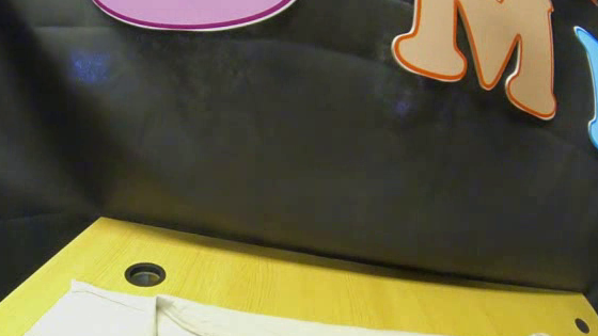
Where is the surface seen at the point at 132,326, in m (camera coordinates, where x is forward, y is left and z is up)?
(0.246, 0.141, -0.161)

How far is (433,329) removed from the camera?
0.372m

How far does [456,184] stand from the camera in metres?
0.378

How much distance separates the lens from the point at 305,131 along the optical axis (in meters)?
0.356

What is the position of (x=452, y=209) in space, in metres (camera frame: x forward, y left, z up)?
(0.394, -0.194, -0.046)

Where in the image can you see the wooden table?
[348,298]

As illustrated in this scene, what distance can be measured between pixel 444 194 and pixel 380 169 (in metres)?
0.091

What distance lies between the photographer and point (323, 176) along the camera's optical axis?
37.9 cm

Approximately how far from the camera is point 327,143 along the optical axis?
0.364 metres

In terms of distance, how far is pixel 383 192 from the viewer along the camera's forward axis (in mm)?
386

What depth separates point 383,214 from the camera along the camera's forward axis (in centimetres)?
39.8

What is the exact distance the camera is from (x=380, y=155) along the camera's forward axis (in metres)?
0.371

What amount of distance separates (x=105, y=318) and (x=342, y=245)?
0.294m
